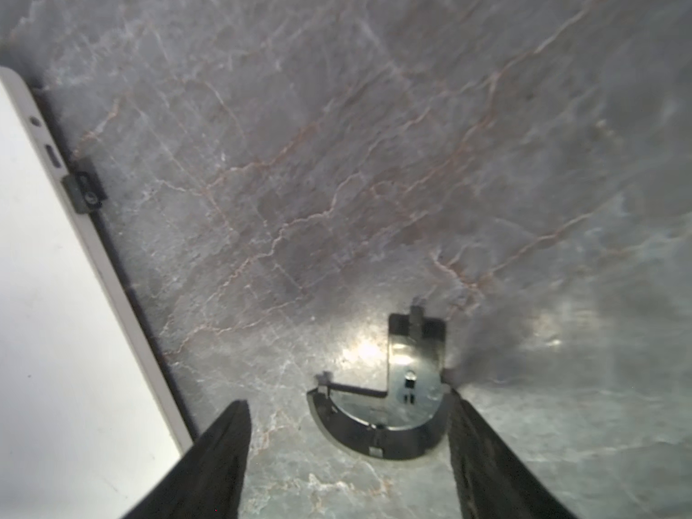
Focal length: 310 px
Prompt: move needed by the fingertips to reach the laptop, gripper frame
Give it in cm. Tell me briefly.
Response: Move 15.9 cm left, 0.9 cm up and 5.3 cm forward.

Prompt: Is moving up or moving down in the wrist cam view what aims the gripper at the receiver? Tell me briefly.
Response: It's up.

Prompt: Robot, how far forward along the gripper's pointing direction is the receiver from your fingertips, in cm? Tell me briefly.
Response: 5.2 cm.

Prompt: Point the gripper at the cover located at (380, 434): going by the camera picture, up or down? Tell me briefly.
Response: Direction: down.

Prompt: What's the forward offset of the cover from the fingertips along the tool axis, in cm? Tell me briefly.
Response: It's 1.3 cm.

